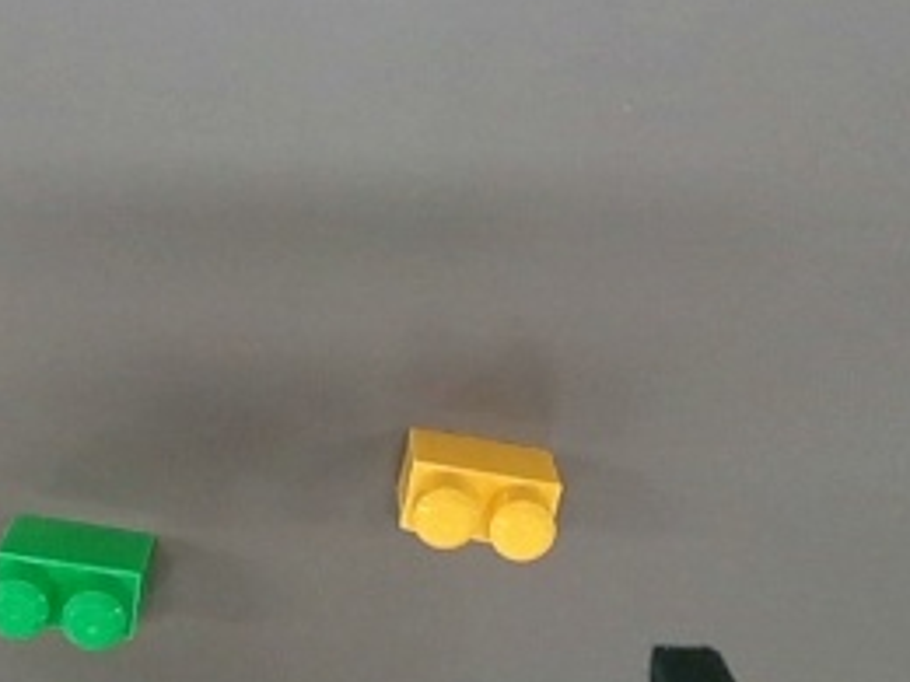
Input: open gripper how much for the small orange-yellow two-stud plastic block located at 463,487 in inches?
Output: 1.6 inches
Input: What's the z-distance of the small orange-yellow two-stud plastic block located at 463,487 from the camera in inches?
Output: 21.8 inches
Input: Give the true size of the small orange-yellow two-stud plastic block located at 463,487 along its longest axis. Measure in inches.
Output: 2.6 inches
